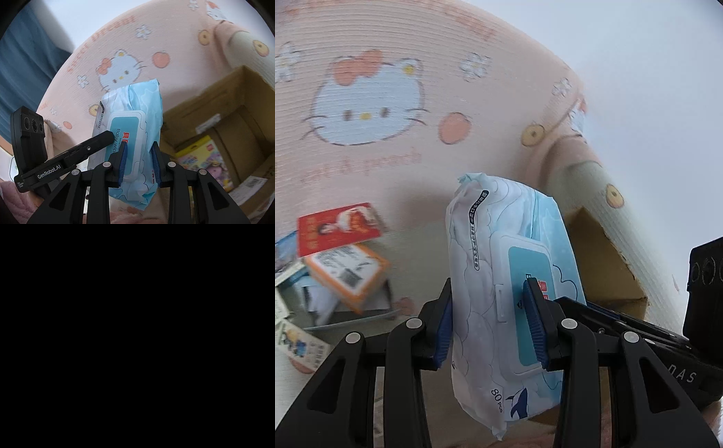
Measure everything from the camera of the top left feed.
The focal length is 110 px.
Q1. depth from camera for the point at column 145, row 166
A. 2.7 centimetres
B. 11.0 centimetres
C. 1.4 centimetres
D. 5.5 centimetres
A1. B

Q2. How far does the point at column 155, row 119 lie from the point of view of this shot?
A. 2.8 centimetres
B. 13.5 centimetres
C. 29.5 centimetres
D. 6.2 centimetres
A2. B

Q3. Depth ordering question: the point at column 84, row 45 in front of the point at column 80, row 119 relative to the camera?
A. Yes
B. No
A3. A

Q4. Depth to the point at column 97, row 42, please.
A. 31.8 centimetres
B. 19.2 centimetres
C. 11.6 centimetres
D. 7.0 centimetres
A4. A

